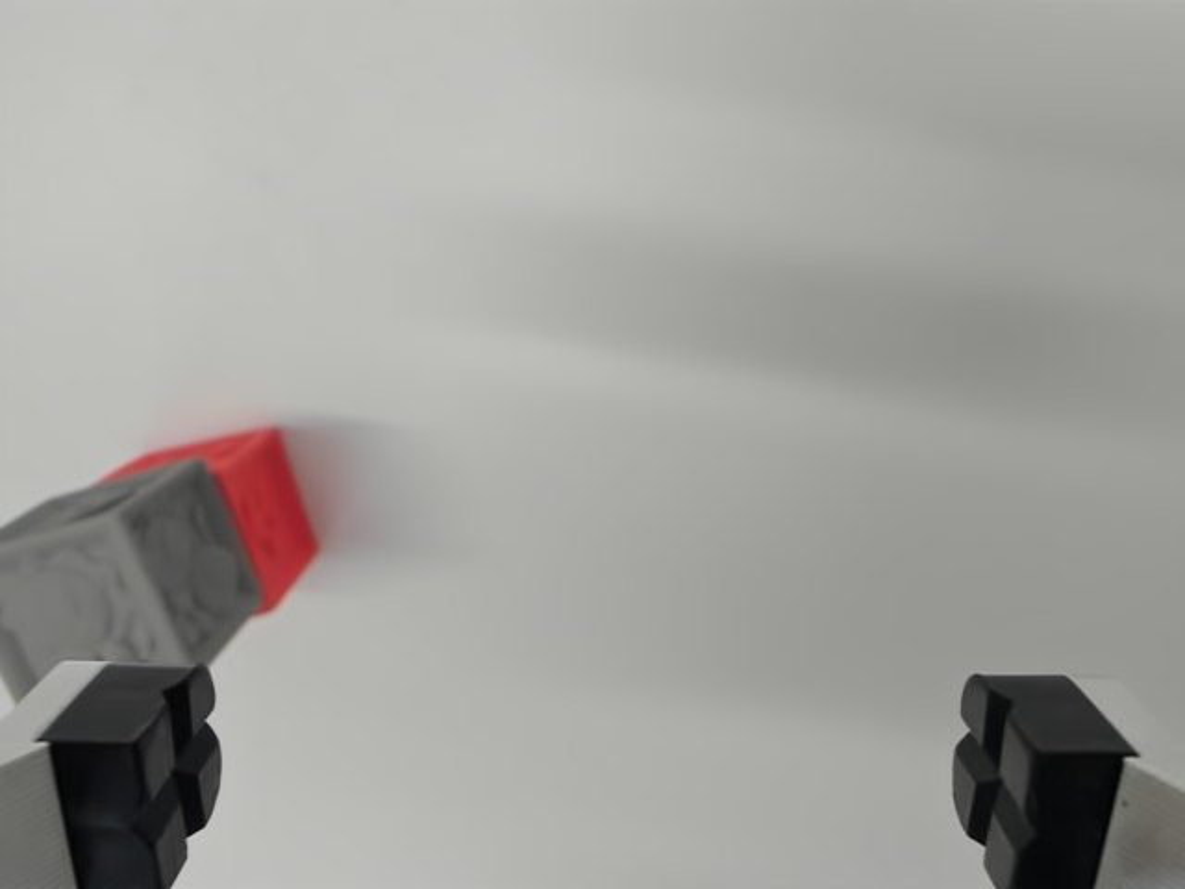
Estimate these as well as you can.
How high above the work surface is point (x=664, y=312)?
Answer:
Its height is 0 centimeters.
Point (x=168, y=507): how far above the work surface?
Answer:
Its height is 8 centimeters.
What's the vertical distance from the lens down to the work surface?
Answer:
The camera is at 34 centimeters.
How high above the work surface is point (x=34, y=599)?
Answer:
Its height is 10 centimeters.
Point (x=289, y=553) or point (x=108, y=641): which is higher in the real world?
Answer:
Point (x=108, y=641) is higher.
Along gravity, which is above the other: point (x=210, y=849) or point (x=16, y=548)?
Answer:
It's point (x=16, y=548).
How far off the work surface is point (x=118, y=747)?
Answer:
Its height is 26 centimeters.
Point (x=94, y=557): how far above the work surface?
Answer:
It's 10 centimeters up.
